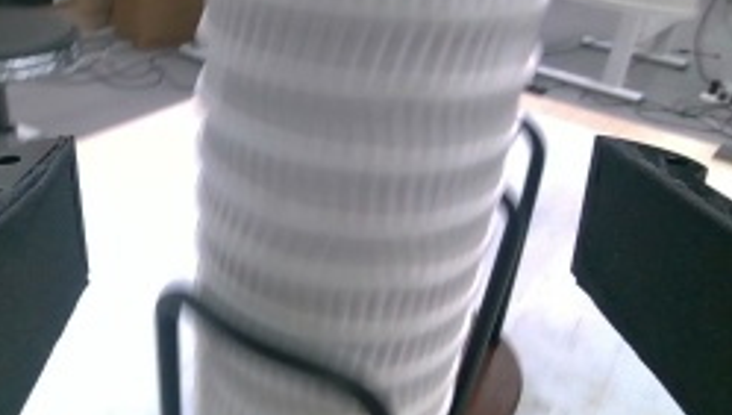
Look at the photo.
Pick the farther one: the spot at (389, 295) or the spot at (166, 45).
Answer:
The spot at (166, 45)
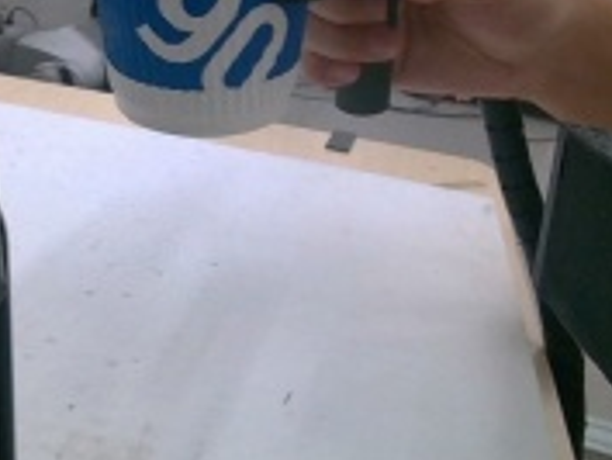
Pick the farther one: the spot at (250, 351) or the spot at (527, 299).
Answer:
The spot at (527, 299)
